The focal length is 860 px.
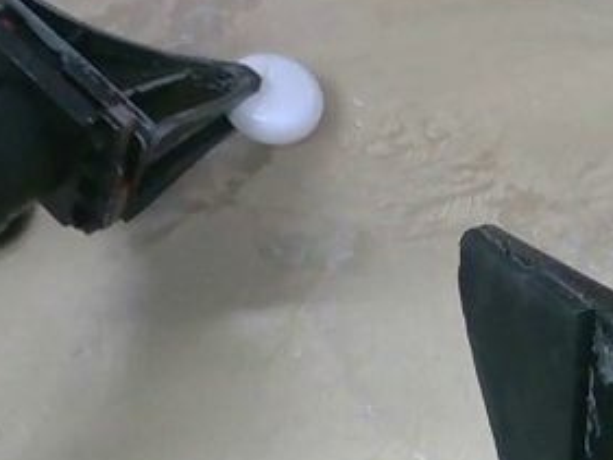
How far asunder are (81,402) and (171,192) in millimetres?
111

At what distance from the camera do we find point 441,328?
14.44 inches

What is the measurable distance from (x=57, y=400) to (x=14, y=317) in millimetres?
55

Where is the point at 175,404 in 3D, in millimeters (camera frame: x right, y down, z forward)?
(-59, 78, 387)

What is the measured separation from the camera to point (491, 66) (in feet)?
1.342

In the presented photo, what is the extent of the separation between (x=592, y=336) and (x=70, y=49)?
0.945 ft

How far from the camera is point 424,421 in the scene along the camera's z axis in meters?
0.354

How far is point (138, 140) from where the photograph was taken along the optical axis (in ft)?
1.102

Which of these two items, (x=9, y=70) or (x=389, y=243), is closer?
(x=9, y=70)

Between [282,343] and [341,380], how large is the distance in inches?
1.25

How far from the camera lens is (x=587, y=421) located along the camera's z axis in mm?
107

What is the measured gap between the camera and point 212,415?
381 mm

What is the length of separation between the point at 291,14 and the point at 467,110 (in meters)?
0.116

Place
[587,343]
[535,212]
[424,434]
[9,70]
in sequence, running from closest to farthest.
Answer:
1. [587,343]
2. [9,70]
3. [424,434]
4. [535,212]

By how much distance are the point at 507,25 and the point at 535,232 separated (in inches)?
4.25

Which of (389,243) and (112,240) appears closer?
(389,243)

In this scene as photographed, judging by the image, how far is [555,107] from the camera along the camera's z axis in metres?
0.391

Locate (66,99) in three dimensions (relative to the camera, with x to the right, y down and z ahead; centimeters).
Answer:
(-9.4, -5.1, 32.4)

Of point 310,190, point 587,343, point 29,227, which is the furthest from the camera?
point 29,227

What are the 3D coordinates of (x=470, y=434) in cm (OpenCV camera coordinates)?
(6.2, 7.8, 34.7)

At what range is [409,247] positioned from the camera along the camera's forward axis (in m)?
0.385

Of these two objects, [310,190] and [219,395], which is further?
[310,190]

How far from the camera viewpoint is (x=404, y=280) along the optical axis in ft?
1.245
